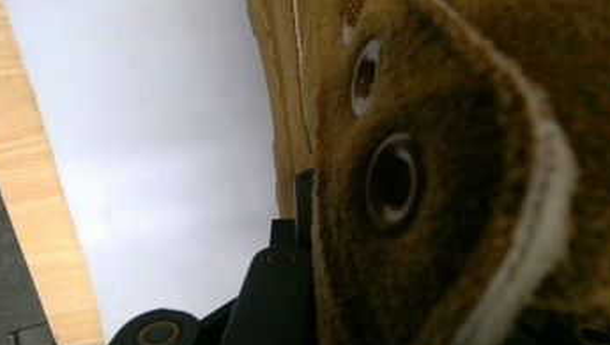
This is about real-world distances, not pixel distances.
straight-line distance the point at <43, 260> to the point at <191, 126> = 14.1 cm
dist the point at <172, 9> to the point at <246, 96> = 6.0 cm
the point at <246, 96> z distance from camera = 22.1 cm
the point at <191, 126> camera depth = 22.2 cm
